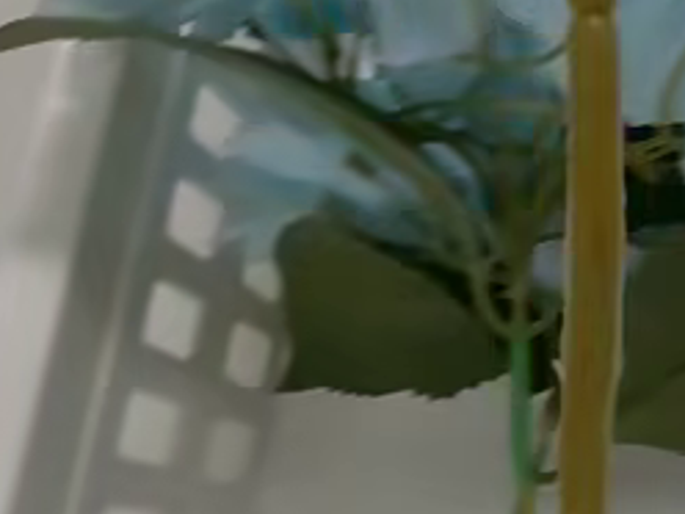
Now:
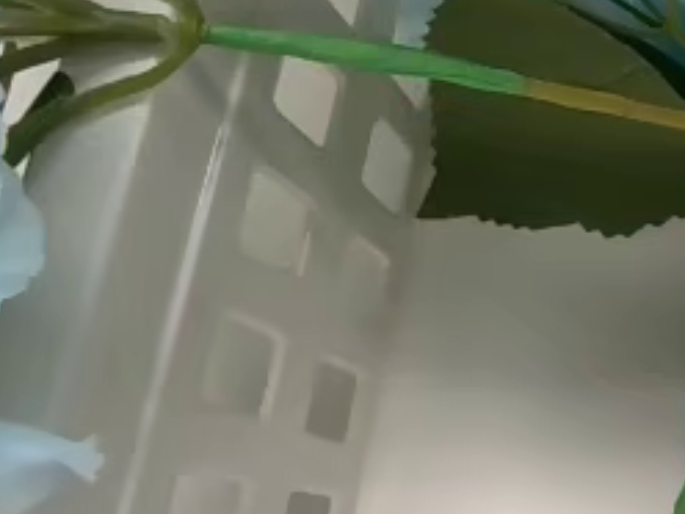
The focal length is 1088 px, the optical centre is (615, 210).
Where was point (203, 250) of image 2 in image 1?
[91, 464]
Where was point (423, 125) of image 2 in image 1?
[279, 314]
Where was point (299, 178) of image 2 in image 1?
[169, 388]
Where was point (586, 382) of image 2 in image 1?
out of view
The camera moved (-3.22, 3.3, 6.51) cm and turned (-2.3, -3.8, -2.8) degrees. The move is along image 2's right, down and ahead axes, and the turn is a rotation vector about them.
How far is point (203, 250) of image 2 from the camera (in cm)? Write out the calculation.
In image 1: (91, 464)
Lens distortion: small
Corrected for the turn = (91, 464) rotated by (2.3, 3.8, 2.8) degrees = (171, 389)
Disparity in y = 389 − 250 = 139 px
Pixels from centre = 389 − 210 = 179 px
Depth = (focal length × move down − pixels from centre × move ahead) / disparity = (1088 × 3.3 − 179 × 6.51) / 139 = (3590.4 − 1165.29) / 139 = 2425.11 / 139 = 17.4 cm
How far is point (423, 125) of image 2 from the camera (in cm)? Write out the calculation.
In image 1: (279, 314)
Lens distortion: small
Corrected for the turn = (279, 314) rotated by (2.3, 3.8, 2.8) degrees = (354, 254)
Disparity in y = 254 − 125 = 129 px
Pixels from centre = 254 − 210 = 44 px
Depth = (focal length × move down − pixels from centre × move ahead) / disparity = (1088 × 3.3 − 44 × 6.51) / 129 = (3590.4 − 286.44) / 129 = 3303.96 / 129 = 25.6 cm
